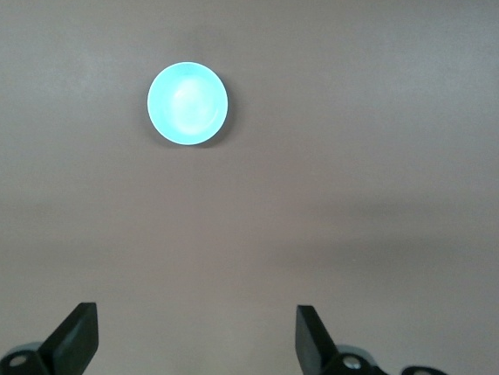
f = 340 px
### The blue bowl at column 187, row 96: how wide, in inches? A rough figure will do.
around 5 in

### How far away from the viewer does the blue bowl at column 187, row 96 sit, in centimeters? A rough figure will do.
around 53 cm

